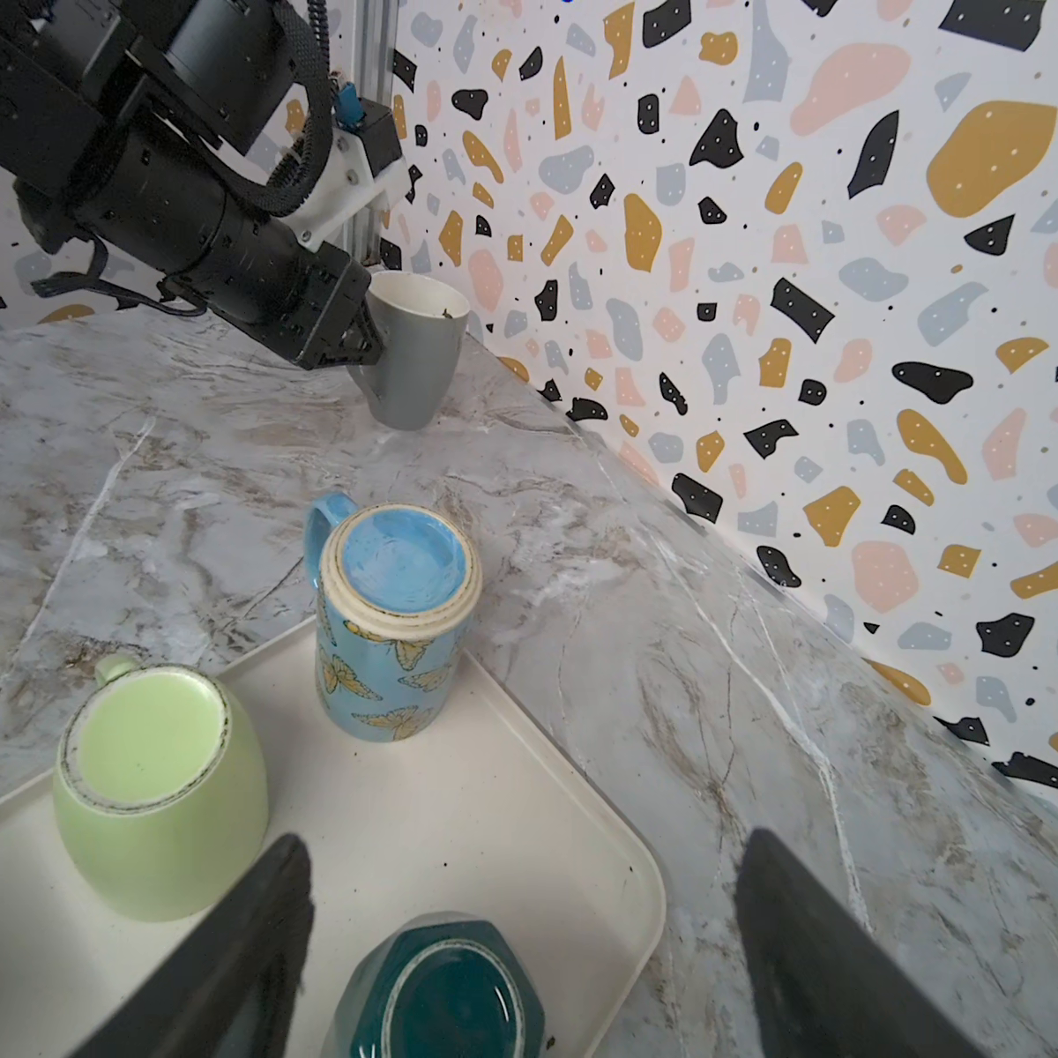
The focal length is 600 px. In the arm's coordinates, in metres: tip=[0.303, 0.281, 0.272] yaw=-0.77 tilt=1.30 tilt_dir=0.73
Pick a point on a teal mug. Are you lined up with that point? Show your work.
Teal mug: pixel (443, 999)
Going straight down, the gripper lands at: (410, 1036)
Offset right in the picture ≈ 0.010 m
Offset up in the picture ≈ 0.010 m
Picture right, in the arm's axes = (cos(yaw), sin(yaw)) = (cos(-0.77), sin(-0.77)) = (0.718, -0.696)
Picture up, in the arm's axes = (-sin(yaw), cos(yaw)) = (0.696, 0.718)
Move = offset right * picture right + offset up * picture up = 0.010 * (0.718, -0.696) + 0.010 * (0.696, 0.718) = (0.014, 0.000) m
Goal = tip + move = (0.303, 0.281) + (0.014, 0.000) = (0.317, 0.281) m
Length of the move = sqrt(0.014^2 + 0.000^2) = 0.014 m
Lined up (within 0.02 m)? 0.014 < 0.02, so yes
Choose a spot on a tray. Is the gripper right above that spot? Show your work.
Tray: pixel (426, 825)
Going straight down, the gripper lands at: (410, 1036)
Offset right in the picture ≈ 0.008 m
Offset up in the picture ≈ 0.104 m
Picture right, in the arm's axes = (cos(yaw), sin(yaw)) = (cos(-0.77), sin(-0.77)) = (0.718, -0.696)
Picture up, in the arm's axes = (-sin(yaw), cos(yaw)) = (0.696, 0.718)
Move = offset right * picture right + offset up * picture up = 0.008 * (0.718, -0.696) + 0.104 * (0.696, 0.718) = (0.078, 0.069) m
Goal = tip + move = (0.303, 0.281) + (0.078, 0.069) = (0.381, 0.350) m
Length of the move = sqrt(0.078^2 + 0.069^2) = 0.104 m
Lined up (within 0.02 m)? 0.104 >= 0.02, so no
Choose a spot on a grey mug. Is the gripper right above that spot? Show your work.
Grey mug: pixel (417, 358)
Going straight down, the gripper lands at: (410, 1036)
Offset right in the picture ≈ -0.047 m
Offset up in the picture ≈ 0.374 m
Picture right, in the arm's axes = (cos(yaw), sin(yaw)) = (cos(-0.77), sin(-0.77)) = (0.718, -0.696)
Picture up, in the arm's axes = (-sin(yaw), cos(yaw)) = (0.696, 0.718)
Move = offset right * picture right + offset up * picture up = -0.047 * (0.718, -0.696) + 0.374 * (0.696, 0.718) = (0.227, 0.301) m
Goal = tip + move = (0.303, 0.281) + (0.227, 0.301) = (0.530, 0.582) m
Length of the move = sqrt(0.227^2 + 0.301^2) = 0.377 m
Lined up (within 0.02 m)? 0.377 >= 0.02, so no
